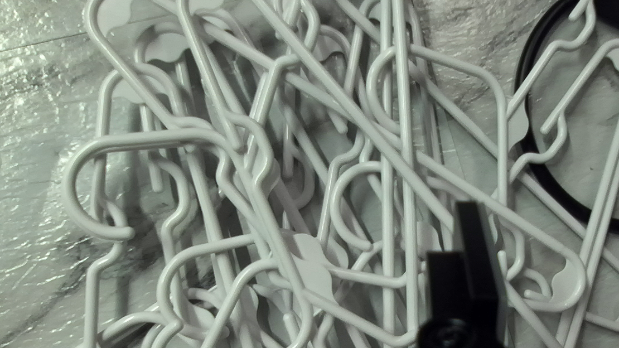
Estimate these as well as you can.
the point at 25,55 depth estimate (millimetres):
331
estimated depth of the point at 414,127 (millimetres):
343
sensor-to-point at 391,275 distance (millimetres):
309
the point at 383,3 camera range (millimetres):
331
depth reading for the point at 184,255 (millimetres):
306
